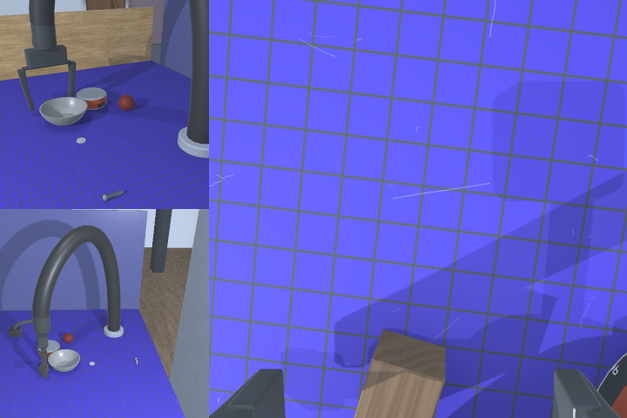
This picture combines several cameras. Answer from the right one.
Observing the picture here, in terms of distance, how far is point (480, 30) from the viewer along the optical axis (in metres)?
0.146

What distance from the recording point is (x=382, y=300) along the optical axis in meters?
0.160

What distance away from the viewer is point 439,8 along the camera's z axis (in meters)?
0.146

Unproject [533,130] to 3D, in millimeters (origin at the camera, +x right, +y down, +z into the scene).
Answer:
(44, -30, 148)

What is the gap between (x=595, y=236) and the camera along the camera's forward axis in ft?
0.494

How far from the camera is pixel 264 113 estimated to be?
15.5cm

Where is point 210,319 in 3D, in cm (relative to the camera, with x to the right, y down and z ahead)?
(-8.3, 4.4, 16.6)

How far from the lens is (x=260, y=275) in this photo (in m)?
0.162

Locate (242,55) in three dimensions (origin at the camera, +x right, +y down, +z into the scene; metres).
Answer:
(-0.065, -0.058, 0.153)

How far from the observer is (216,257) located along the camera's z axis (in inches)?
6.41

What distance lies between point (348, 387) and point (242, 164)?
98mm

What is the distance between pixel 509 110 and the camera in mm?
148

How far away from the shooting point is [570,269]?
15.3cm

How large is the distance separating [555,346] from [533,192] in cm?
6.3
